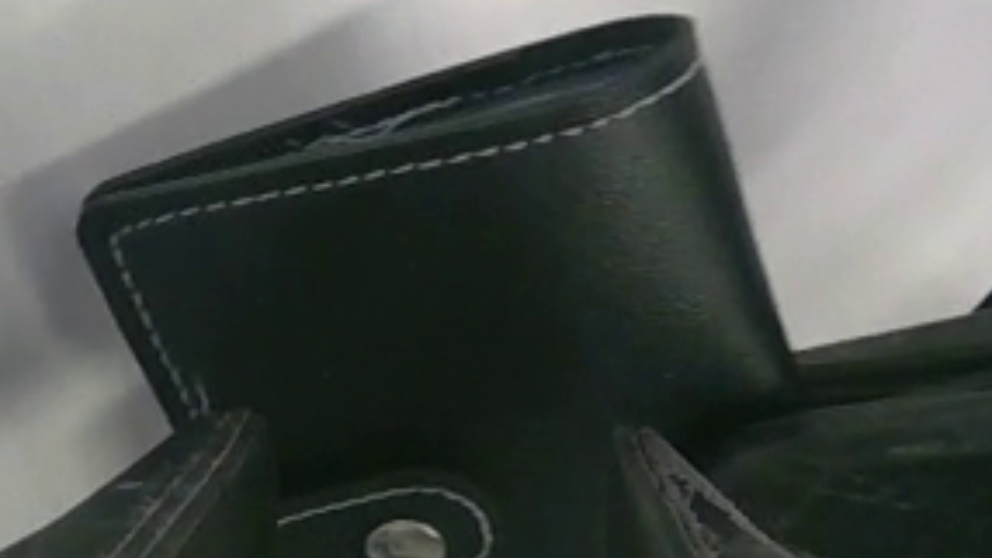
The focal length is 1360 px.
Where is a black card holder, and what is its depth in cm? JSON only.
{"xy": [459, 272], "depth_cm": 15.4}
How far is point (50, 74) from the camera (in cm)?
16.0
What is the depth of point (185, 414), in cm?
16.4
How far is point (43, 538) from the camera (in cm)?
10.4
